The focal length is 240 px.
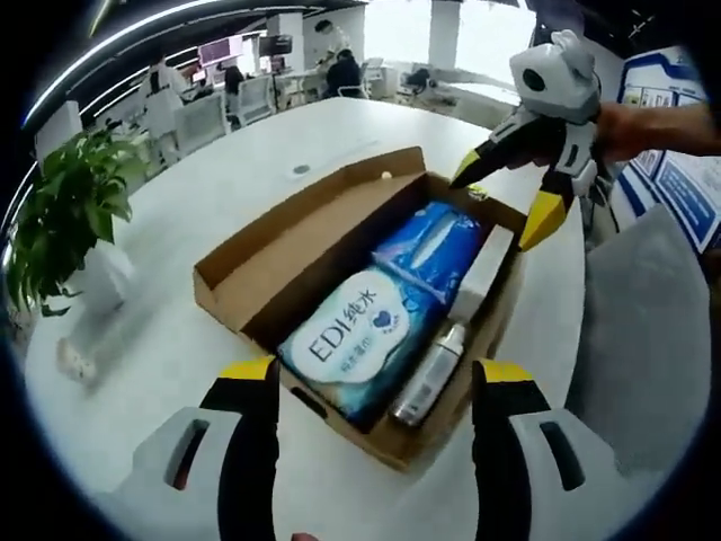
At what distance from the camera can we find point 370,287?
0.213 meters

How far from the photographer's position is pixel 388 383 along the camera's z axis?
178 mm

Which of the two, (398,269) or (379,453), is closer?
(379,453)

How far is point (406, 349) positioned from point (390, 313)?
34mm

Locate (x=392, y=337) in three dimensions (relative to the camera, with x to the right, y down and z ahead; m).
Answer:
(0.017, 0.060, 0.184)

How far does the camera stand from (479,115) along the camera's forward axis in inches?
76.96

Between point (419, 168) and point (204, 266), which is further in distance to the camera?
point (419, 168)

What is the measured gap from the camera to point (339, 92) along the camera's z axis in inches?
97.10

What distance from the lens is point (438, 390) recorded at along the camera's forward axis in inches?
7.17

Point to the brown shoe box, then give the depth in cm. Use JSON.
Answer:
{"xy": [242, 242], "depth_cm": 28.9}

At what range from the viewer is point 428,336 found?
23.4cm

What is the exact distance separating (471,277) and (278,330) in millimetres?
185

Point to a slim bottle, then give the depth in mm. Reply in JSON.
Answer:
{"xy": [430, 378], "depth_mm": 189}

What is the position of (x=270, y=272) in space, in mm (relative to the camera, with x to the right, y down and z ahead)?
(-117, 12, 263)

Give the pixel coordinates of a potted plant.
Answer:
(62, 214)

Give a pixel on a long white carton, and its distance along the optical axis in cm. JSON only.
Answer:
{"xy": [487, 262], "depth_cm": 23.2}

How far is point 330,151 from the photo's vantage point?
54.1 centimetres

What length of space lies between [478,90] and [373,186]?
250.3 centimetres

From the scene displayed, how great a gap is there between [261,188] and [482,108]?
2.420 m

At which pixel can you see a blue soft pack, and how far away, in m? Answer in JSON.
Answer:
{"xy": [434, 246], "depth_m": 0.254}

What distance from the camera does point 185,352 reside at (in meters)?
0.218

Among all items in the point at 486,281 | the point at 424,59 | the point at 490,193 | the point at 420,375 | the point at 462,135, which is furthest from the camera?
the point at 424,59
